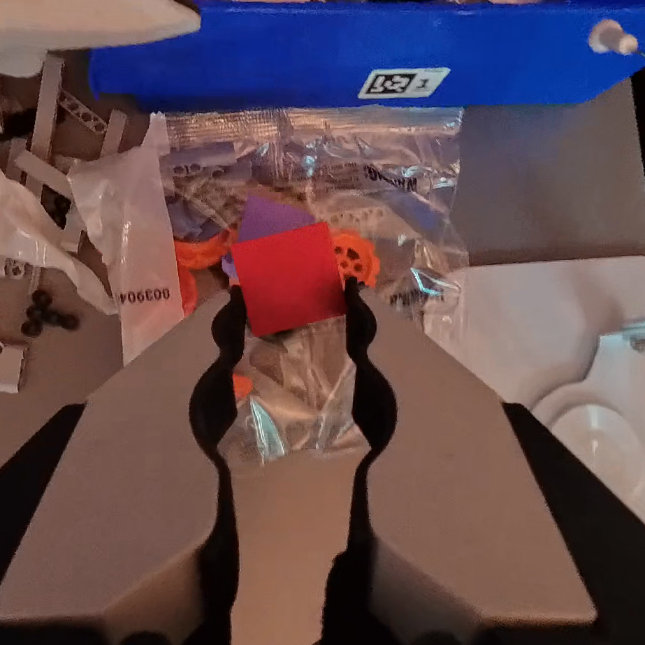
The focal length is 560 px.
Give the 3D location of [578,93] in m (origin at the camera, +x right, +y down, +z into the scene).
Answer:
(0.146, -0.130, 0.336)

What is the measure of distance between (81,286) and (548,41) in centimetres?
24.4

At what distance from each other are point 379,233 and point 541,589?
0.242 meters

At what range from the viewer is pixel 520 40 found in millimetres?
260

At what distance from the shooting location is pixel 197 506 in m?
0.074

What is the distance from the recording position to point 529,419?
0.093 meters

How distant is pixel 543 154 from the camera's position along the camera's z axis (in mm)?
347

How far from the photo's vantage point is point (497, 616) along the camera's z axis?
62 mm

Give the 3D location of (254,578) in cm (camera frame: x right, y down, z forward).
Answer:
(-3.5, 13.0, 27.8)

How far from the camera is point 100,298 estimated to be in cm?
27.3

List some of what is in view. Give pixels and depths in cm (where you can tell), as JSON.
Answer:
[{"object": "red cube", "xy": [288, 277], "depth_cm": 14.1}, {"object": "clear parts bag", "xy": [315, 168]}, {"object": "purple cube", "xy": [272, 215], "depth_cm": 22.8}]

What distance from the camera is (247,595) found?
276mm

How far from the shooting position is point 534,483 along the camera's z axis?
0.263ft
